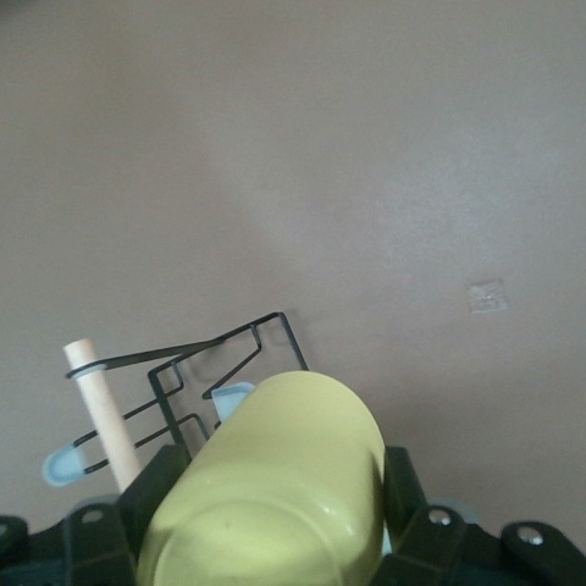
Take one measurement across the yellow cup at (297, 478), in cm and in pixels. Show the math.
Real size ≈ 5.8 cm
Edge pixels: (180, 478), (381, 478)
Apparent size = 381 - 180 = 201 px
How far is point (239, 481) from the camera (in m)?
0.114
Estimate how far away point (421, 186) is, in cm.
37.9
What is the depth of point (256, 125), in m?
0.406
